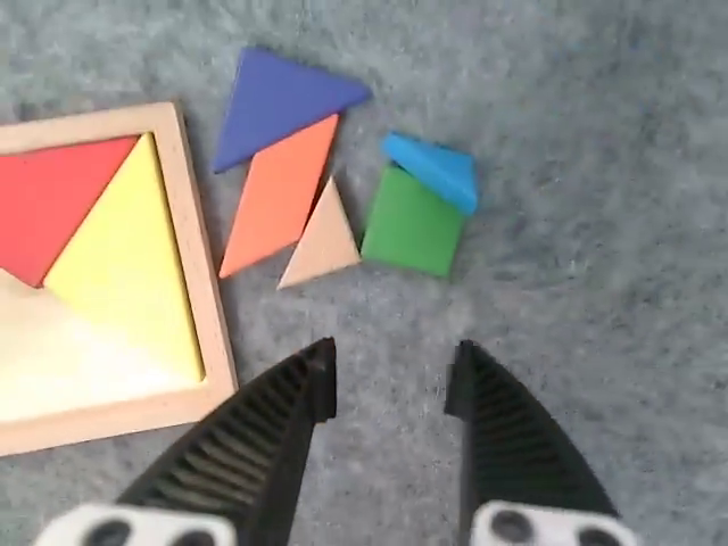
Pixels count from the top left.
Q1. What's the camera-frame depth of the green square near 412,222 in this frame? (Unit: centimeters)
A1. Approximately 19.4 cm.

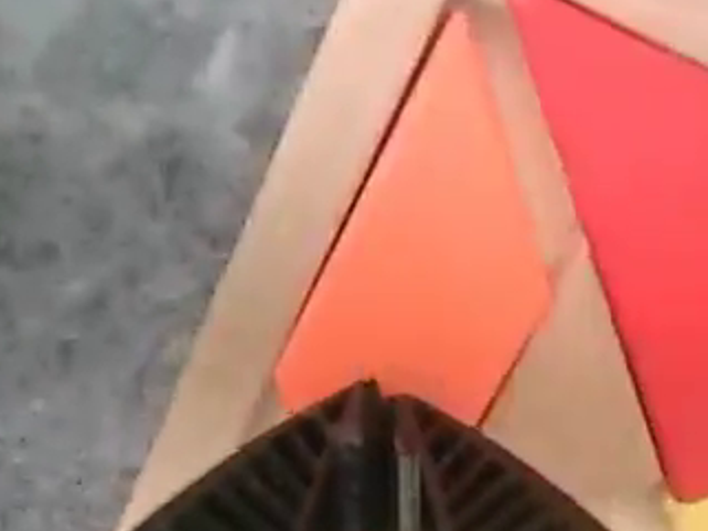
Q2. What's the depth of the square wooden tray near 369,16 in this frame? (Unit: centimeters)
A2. Approximately 10.8 cm.

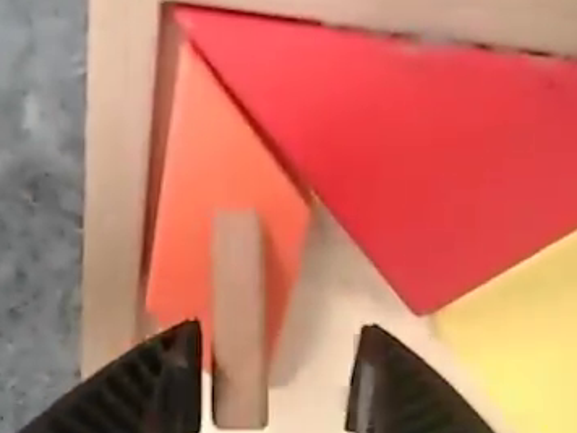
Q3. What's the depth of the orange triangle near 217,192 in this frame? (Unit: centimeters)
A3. Approximately 12.0 cm.

